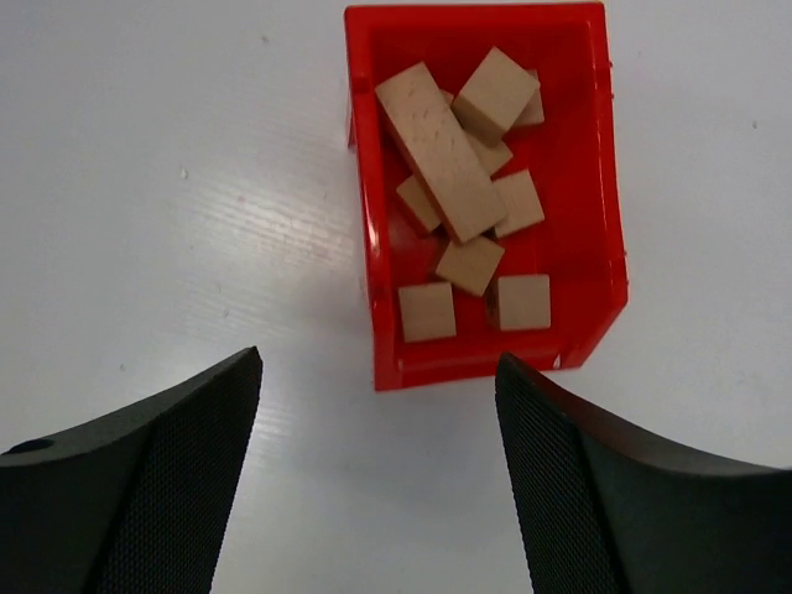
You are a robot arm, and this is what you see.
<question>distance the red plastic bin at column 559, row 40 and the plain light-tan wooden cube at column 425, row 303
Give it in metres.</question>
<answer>0.145 metres</answer>
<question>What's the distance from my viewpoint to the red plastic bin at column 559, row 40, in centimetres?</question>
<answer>23.1 centimetres</answer>
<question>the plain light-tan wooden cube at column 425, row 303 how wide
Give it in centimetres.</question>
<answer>2.8 centimetres</answer>
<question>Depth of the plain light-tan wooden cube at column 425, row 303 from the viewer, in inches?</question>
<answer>10.3 inches</answer>
